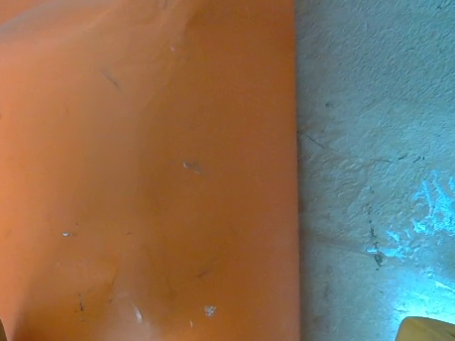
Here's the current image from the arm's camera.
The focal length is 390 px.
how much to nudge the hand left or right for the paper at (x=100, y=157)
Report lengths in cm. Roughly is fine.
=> Left by 2 cm.
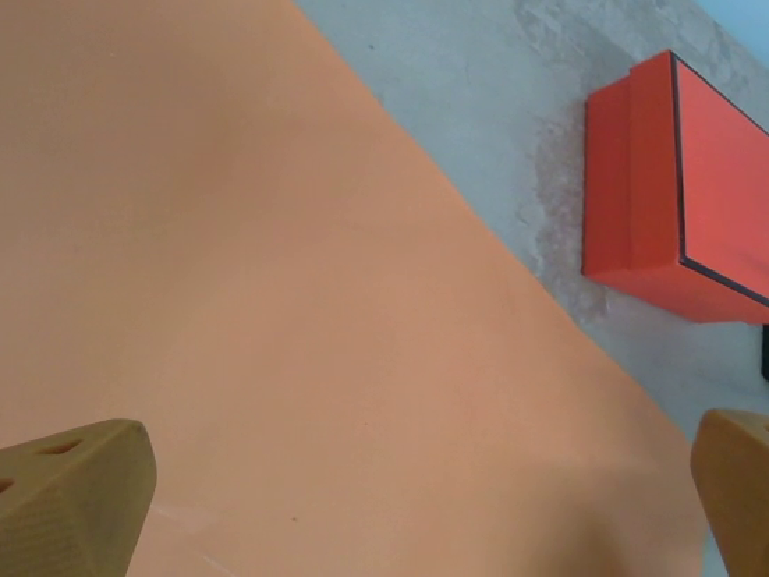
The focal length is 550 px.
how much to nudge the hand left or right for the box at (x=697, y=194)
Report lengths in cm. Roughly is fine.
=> Right by 17 cm.
